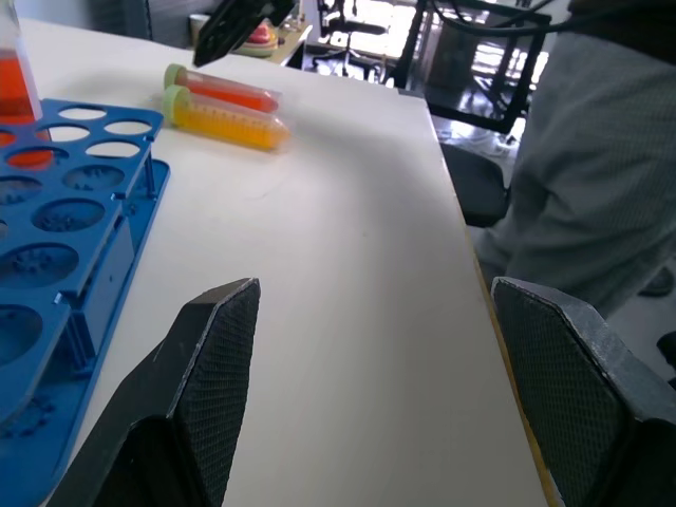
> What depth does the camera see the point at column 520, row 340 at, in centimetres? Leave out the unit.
8.9
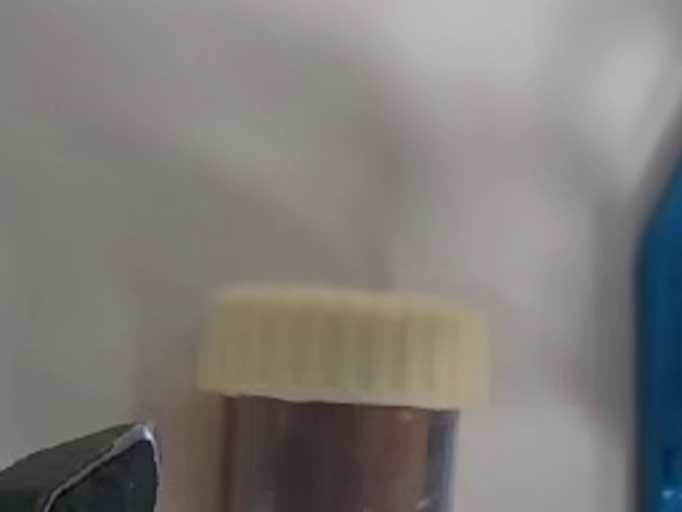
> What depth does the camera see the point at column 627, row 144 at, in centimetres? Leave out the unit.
16.8
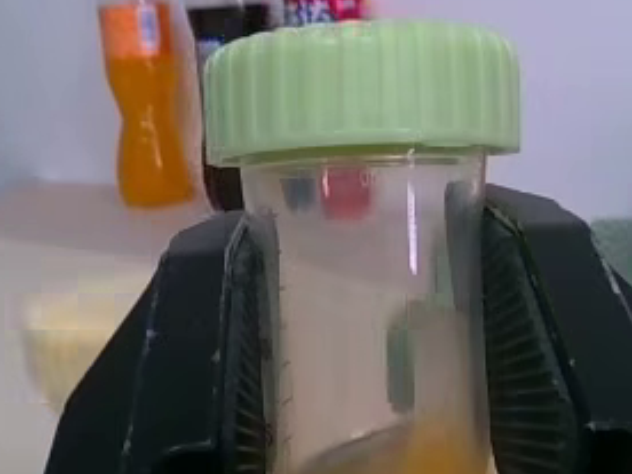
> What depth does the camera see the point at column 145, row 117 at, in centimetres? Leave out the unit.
78.4
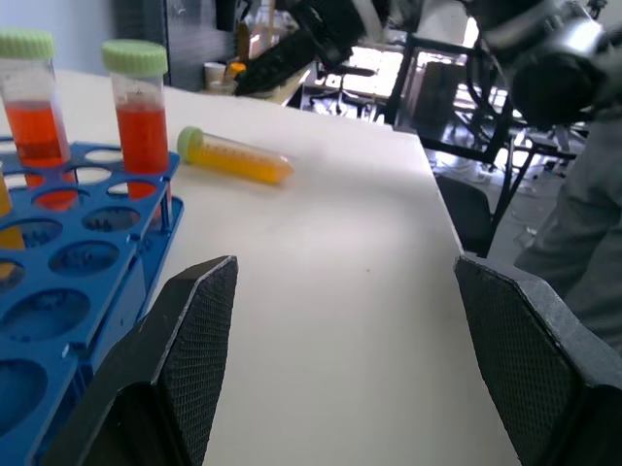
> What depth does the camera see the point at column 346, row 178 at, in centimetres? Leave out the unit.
41.0
